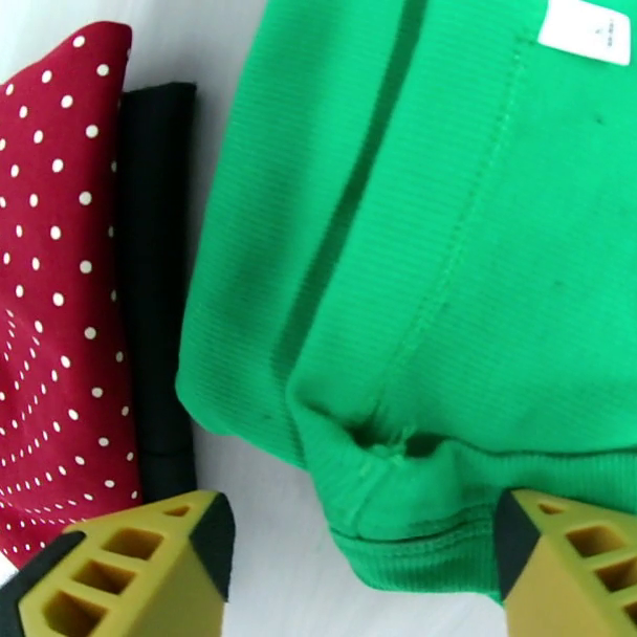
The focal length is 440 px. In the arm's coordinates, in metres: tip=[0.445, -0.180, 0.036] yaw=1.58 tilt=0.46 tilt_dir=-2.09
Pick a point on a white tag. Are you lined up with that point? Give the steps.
White tag: pixel (587, 29)
Where the gripper would land: (365, 518)
Gap right in the image ≈ 0.040 m
Gap up in the image ≈ 0.107 m
Image right, in the arm's axes = (cos(yaw), sin(yaw)) = (cos(1.58), sin(1.58)) = (-0.009, 1.000)
Image up, in the arm's axes = (-sin(yaw), cos(yaw)) = (-1.000, -0.009)
Move = gap right * image right + gap up * image up = 0.040 * (-0.009, 1.000) + 0.107 * (-1.000, -0.009) = (-0.107, 0.039) m
Target = tip + move = (0.445, -0.180) + (-0.107, 0.039) = (0.338, -0.141) m
Distance to move = sqrt((-0.107)^2 + 0.039^2) = 0.114 m
Lined up (within 0.02 m)? 0.114 >= 0.02, so no
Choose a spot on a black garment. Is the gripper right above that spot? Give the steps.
Black garment: pixel (153, 283)
Where the gripper would land: (365, 518)
Gap right in the image ≈ -0.070 m
Gap up in the image ≈ 0.047 m
Image right, in the arm's axes = (cos(yaw), sin(yaw)) = (cos(1.58), sin(1.58)) = (-0.009, 1.000)
Image up, in the arm's axes = (-sin(yaw), cos(yaw)) = (-1.000, -0.009)
Move = gap right * image right + gap up * image up = -0.070 * (-0.009, 1.000) + 0.047 * (-1.000, -0.009) = (-0.046, -0.070) m
Target = tip + move = (0.445, -0.180) + (-0.046, -0.070) = (0.399, -0.250) m
Distance to move = sqrt((-0.046)^2 + (-0.070)^2) = 0.084 m
Lined up (within 0.02 m)? 0.084 >= 0.02, so no
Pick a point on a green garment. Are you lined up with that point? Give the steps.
Green garment: pixel (502, 253)
Where the gripper would land: (365, 518)
Gap right in the image ≈ 0.023 m
Gap up in the image ≈ 0.060 m
Image right, in the arm's axes = (cos(yaw), sin(yaw)) = (cos(1.58), sin(1.58)) = (-0.009, 1.000)
Image up, in the arm's axes = (-sin(yaw), cos(yaw)) = (-1.000, -0.009)
Move = gap right * image right + gap up * image up = 0.023 * (-0.009, 1.000) + 0.060 * (-1.000, -0.009) = (-0.060, 0.022) m
Target = tip + move = (0.445, -0.180) + (-0.060, 0.022) = (0.385, -0.158) m
Distance to move = sqrt((-0.060)^2 + 0.022^2) = 0.064 m
Lined up (within 0.02 m)? 0.064 >= 0.02, so no
